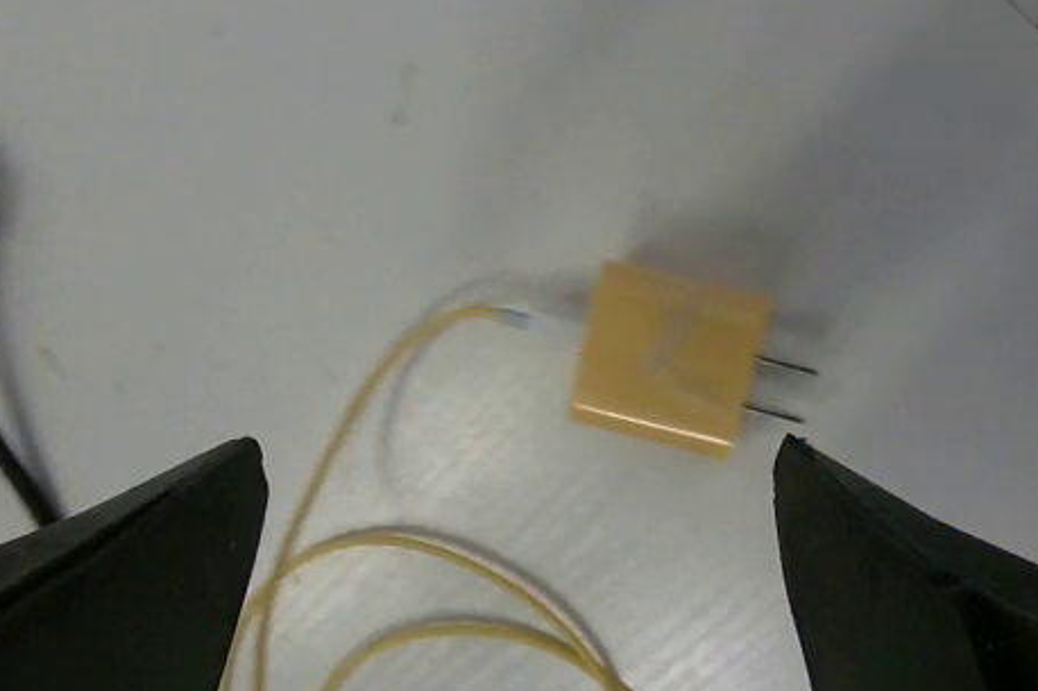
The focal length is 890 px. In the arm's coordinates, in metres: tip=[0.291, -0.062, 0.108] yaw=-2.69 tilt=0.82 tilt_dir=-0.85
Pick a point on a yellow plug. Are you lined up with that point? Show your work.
Yellow plug: pixel (671, 345)
Spot straight below the gripper: (614, 400)
Gap right in the picture ~ 0.014 m
Gap up in the picture ~ 0.014 m
Picture right, in the arm's axes = (cos(yaw), sin(yaw)) = (cos(-2.69), sin(-2.69)) = (-0.900, -0.436)
Picture up, in the arm's axes = (-sin(yaw), cos(yaw)) = (0.436, -0.900)
Move = gap right * picture right + gap up * picture up = 0.014 * (-0.900, -0.436) + 0.014 * (0.436, -0.900) = (-0.006, -0.019) m
Goal = tip + move = (0.291, -0.062) + (-0.006, -0.019) = (0.285, -0.081) m
Length of the move = sqrt((-0.006)**2 + (-0.019)**2) = 0.01992 m
Lined up (within 0.02 m)? 0.01992 < 0.02, so yes
